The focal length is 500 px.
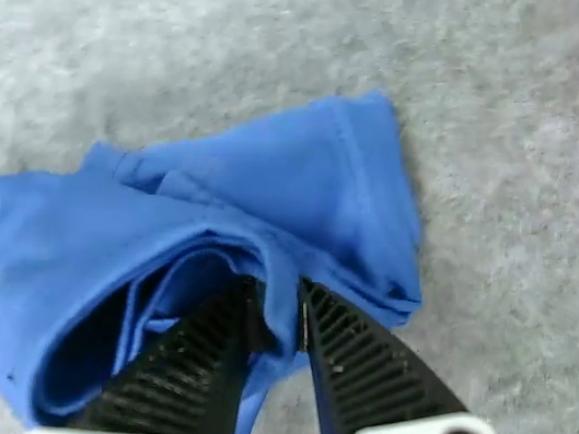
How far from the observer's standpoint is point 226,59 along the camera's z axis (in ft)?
0.666

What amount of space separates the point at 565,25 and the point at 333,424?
0.642 feet

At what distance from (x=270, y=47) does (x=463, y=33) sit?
79mm

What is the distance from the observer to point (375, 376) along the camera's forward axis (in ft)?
0.296

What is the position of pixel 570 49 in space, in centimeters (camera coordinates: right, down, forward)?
(11.7, -7.0, 20.4)

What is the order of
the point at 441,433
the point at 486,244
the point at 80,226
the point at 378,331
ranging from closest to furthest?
the point at 441,433 → the point at 378,331 → the point at 80,226 → the point at 486,244

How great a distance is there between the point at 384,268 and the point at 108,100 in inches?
5.15

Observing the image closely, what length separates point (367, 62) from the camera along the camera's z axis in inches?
8.04

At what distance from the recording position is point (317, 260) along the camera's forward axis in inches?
6.88

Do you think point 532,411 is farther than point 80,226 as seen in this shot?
Yes

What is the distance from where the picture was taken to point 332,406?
0.281 feet

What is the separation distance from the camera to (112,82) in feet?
0.671

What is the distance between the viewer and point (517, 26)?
0.202m

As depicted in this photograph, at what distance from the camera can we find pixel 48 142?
210 millimetres

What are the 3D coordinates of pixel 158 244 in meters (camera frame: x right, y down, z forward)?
(-0.034, 0.007, 0.131)

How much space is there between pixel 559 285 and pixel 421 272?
2.52 inches

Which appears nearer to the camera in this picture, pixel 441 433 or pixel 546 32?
pixel 441 433

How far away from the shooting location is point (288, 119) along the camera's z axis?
188 mm

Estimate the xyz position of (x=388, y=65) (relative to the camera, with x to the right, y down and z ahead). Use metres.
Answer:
(0.041, -0.063, 0.205)

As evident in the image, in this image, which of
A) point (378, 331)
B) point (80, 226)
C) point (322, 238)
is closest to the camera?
point (378, 331)

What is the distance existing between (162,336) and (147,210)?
62 mm

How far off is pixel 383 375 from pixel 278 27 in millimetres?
154

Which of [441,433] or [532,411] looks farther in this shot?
[532,411]
